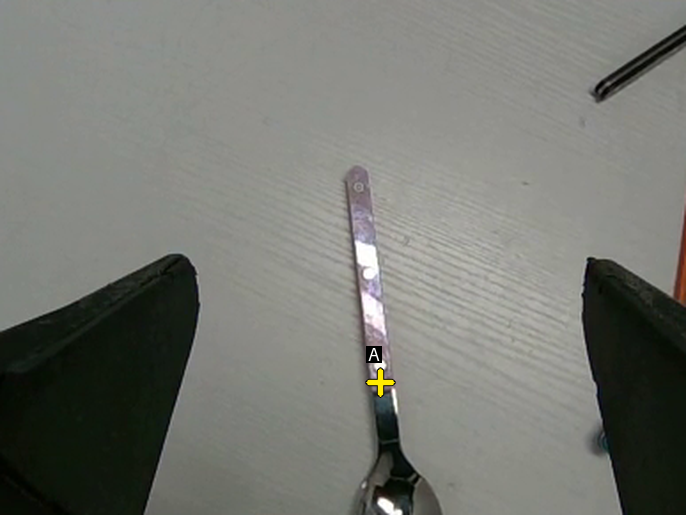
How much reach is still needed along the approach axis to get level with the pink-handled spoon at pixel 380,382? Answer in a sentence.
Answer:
I'd say 0.064 m.
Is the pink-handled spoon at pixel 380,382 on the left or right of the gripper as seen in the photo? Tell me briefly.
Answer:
Should be left.
